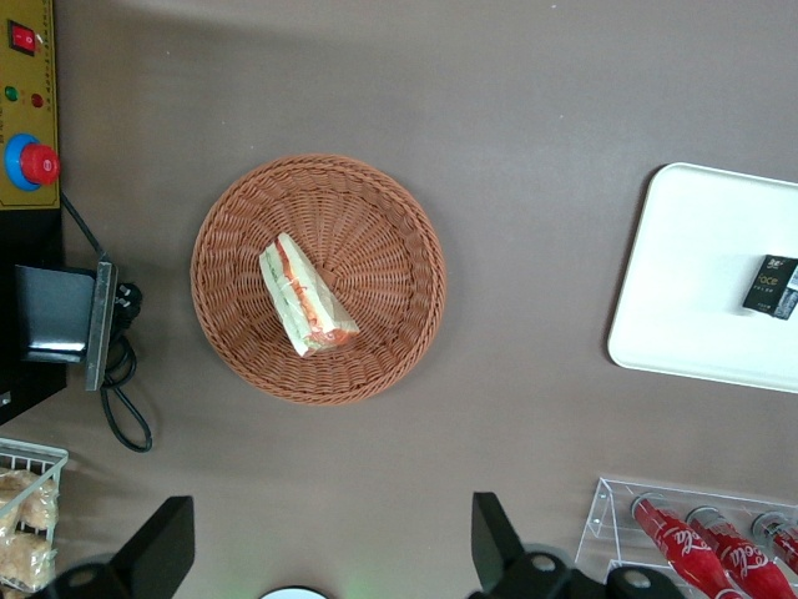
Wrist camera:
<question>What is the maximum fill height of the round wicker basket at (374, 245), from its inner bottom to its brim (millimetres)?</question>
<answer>42</answer>
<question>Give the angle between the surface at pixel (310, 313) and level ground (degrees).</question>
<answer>40</answer>
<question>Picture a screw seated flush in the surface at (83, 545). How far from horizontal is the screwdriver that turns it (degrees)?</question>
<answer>90</answer>
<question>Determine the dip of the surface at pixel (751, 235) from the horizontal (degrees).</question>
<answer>0</answer>
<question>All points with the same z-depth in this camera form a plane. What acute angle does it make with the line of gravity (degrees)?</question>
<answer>79</answer>
